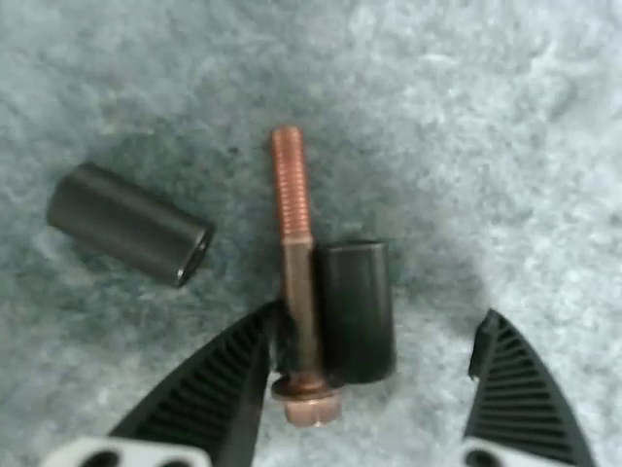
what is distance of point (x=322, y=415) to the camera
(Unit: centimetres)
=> 10.4
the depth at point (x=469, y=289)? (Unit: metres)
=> 0.122
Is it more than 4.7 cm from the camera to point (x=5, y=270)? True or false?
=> true
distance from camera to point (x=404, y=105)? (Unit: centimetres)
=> 11.9
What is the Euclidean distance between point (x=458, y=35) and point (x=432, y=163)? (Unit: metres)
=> 0.035
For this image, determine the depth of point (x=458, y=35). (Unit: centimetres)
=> 12.0
